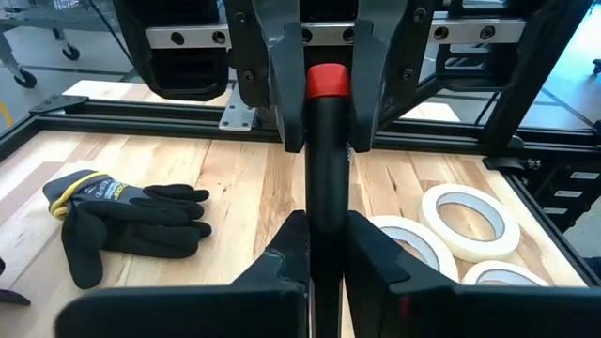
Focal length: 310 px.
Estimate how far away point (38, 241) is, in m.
0.318
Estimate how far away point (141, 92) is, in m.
0.582
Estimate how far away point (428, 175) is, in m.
0.452
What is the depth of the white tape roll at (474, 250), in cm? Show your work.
True size ≈ 11.2 cm
Edge pixels: (434, 187), (505, 256)
Apparent size = sqrt((505 - 434)^2 + (256 - 187)^2) = 99 px
Depth = focal length * true size / apparent size = 310 * 11.2 / 99 = 35.1 cm
